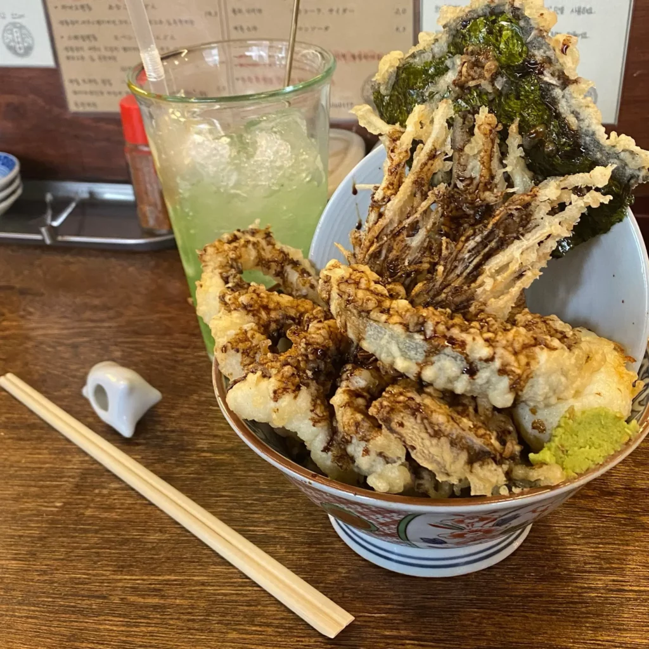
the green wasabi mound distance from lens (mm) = 318
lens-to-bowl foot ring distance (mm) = 351
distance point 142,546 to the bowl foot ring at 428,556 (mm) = 109
